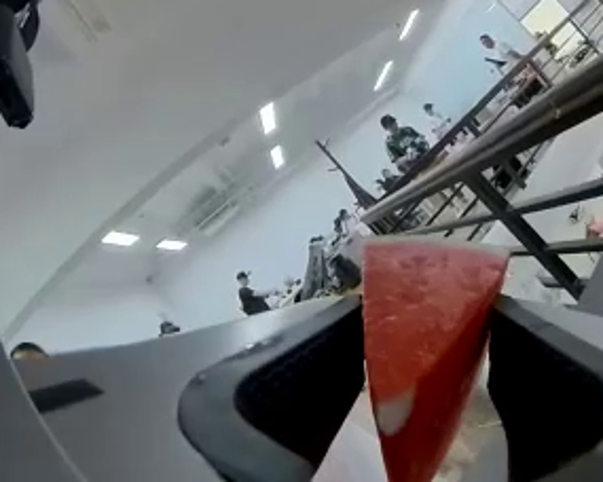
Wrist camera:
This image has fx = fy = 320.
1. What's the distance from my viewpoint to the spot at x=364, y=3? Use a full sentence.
The depth at the spot at x=364, y=3 is 2.49 meters.
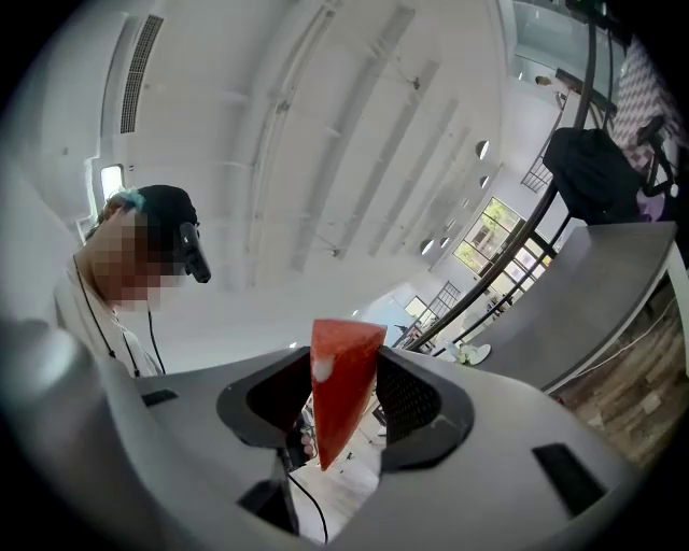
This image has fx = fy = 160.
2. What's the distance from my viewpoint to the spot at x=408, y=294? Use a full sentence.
The depth at the spot at x=408, y=294 is 6.37 meters.
